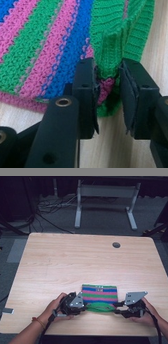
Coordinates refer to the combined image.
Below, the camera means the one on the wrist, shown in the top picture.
depth to the knit seen at [23, 39]: 12.9 centimetres.
pixel [114, 19] depth estimate: 11.7 centimetres.
true distance pixel [142, 72] to the knit seen at [23, 39]: 8.5 centimetres.
nearest pick (pixel [142, 72], pixel [4, 93]): Pixel [142, 72].
